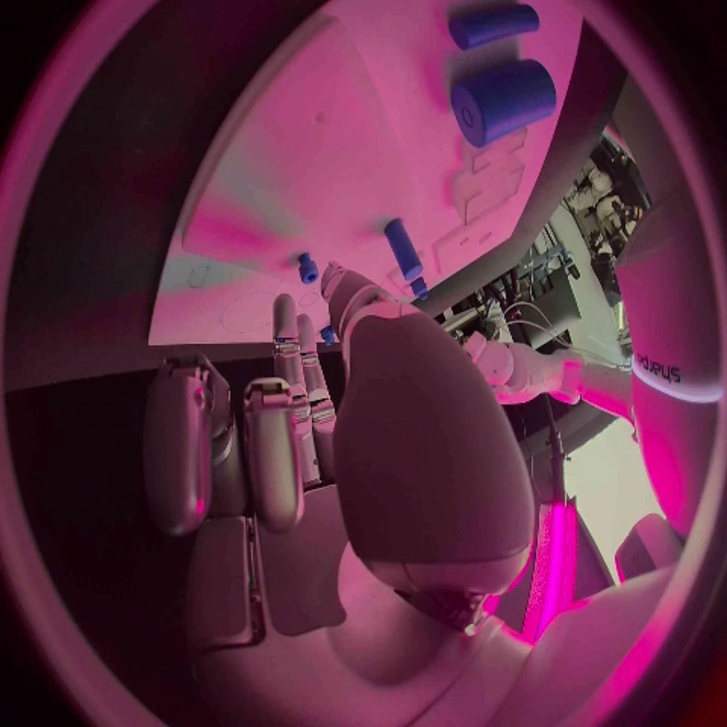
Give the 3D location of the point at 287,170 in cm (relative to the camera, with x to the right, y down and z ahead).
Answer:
(-3.7, -8.0, 8.4)

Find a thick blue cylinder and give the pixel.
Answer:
[500, 99]

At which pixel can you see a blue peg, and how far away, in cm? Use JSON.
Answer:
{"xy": [400, 244], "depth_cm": 14.4}

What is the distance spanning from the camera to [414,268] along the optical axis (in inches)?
5.44

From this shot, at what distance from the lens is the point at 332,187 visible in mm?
106

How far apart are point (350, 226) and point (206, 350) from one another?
176 millimetres

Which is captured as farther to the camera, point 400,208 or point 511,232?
point 511,232

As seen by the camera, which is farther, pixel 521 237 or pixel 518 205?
pixel 521 237

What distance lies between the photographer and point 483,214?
0.601 ft

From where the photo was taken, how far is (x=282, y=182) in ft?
0.29

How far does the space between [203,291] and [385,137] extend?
14.7 centimetres

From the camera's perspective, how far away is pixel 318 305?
23.1cm

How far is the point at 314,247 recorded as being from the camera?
0.15 meters

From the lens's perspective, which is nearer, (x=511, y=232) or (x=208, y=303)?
(x=208, y=303)

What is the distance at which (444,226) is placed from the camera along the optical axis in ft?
0.63

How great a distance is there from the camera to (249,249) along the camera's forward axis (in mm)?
116

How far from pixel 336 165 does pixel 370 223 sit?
5.9 centimetres

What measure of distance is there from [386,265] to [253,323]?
0.505 ft

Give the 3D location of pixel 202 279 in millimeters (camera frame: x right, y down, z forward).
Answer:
(-109, -46, 112)
